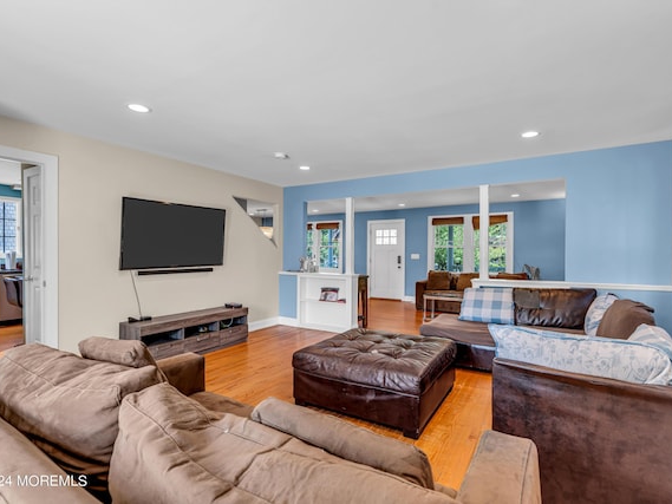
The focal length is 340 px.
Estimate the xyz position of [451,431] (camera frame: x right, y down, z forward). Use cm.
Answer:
(79, 122, 232)

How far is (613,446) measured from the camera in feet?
4.39

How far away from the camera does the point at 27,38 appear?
188cm

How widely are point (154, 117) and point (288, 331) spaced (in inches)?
134

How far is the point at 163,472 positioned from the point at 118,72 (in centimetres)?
243

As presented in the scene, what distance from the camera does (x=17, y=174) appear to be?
548cm

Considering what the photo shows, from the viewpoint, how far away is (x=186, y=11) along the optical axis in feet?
5.36

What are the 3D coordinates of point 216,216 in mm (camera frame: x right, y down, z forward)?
(-1572, -469, 4623)

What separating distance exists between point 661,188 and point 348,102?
3250 mm

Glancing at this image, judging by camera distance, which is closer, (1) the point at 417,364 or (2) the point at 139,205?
(1) the point at 417,364

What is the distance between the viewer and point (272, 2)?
1569mm

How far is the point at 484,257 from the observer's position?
14.2 feet

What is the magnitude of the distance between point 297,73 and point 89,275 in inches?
115

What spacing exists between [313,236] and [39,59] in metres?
7.85

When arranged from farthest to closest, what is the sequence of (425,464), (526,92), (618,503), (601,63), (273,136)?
(273,136) > (526,92) > (601,63) > (618,503) > (425,464)

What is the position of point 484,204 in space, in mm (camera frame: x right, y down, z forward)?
(1872, -592, 4263)

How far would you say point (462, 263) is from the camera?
7.76m

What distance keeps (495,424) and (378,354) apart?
3.39 ft

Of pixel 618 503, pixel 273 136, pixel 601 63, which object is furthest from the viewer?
pixel 273 136

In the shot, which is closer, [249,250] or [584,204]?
[584,204]

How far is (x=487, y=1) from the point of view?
1521 mm

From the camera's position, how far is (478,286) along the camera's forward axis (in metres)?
4.22

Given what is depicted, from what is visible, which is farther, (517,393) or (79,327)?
(79,327)
